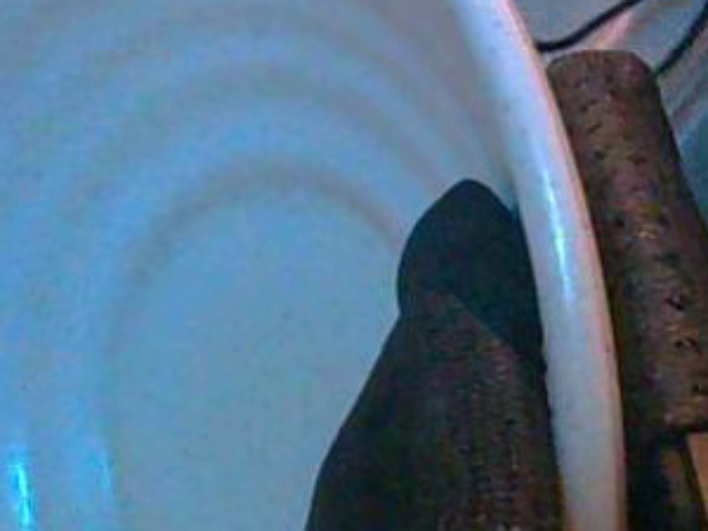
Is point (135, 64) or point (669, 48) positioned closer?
point (135, 64)

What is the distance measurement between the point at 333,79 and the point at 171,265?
50 mm

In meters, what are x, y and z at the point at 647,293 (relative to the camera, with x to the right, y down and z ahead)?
(0.021, 0.002, 0.066)

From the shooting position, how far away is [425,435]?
65 millimetres

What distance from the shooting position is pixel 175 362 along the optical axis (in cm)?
16.2

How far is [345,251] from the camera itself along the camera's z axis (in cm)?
13.7

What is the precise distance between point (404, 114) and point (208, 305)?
0.177 feet

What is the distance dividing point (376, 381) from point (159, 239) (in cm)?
9.6

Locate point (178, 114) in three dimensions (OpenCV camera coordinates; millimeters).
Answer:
(-27, -23, 151)

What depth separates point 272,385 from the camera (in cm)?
14.8

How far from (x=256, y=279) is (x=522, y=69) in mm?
89

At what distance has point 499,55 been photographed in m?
0.07

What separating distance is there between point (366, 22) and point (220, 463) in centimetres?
7.5

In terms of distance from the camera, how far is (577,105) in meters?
0.08

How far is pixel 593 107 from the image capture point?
0.08 meters

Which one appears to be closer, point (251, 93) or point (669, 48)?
point (251, 93)

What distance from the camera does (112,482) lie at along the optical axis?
170mm

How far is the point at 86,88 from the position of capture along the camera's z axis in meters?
0.16

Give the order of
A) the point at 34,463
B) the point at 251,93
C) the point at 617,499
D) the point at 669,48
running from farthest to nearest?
the point at 669,48 → the point at 34,463 → the point at 251,93 → the point at 617,499

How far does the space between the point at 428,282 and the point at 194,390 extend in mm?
91

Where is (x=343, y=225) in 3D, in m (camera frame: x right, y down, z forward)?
(-0.001, -0.006, 0.136)

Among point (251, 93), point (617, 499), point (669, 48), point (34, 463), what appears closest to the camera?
point (617, 499)
